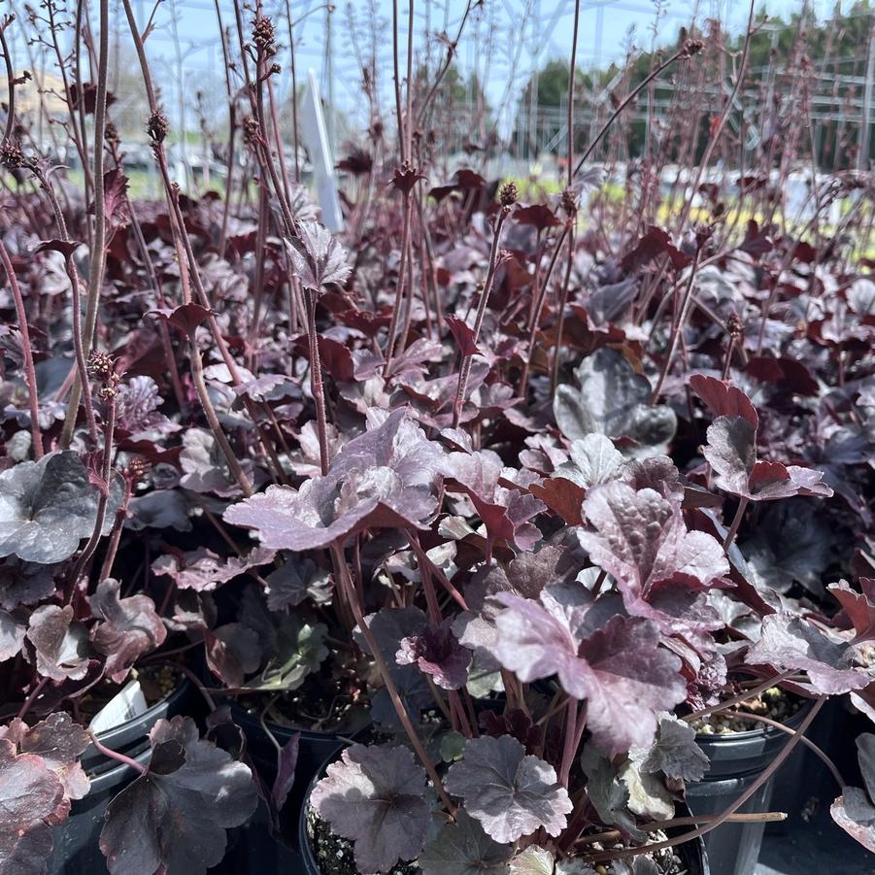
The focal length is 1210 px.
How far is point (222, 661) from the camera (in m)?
0.76
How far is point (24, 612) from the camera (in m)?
0.71
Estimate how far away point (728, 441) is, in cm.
63.6
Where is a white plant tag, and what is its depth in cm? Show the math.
Position in the image: (120, 708)
Edges: (92, 730), (142, 690)
Size in the image = √((142 - 92)² + (730 - 690)²) = 64 px
Physical size ≈ 3.9 cm
Distance = focal length × physical size / size in the image = 1210 × 3.9 / 64 = 73.7 cm
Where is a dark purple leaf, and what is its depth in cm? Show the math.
Position in the image: (351, 491)
Edges: (234, 524), (440, 454)
Size in the image = √((440 - 234)² + (524 - 454)²) = 218 px
Physical size ≈ 9.9 cm
Distance = focal length × physical size / size in the image = 1210 × 9.9 / 218 = 54.9 cm
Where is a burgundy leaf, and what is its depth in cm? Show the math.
Position in the image: (592, 662)
Edges: (497, 596), (666, 709)
Size in the image = √((666 - 497)² + (709 - 596)²) = 203 px
Physical size ≈ 8.5 cm
Distance = focal length × physical size / size in the image = 1210 × 8.5 / 203 = 50.7 cm
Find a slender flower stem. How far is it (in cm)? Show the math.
Position in the image: (387, 676)
Edges: (331, 546), (450, 814)
Size in the image = √((450 - 331)² + (814 - 546)²) = 293 px
Physical size ≈ 14.7 cm
Distance = focal length × physical size / size in the image = 1210 × 14.7 / 293 = 60.7 cm
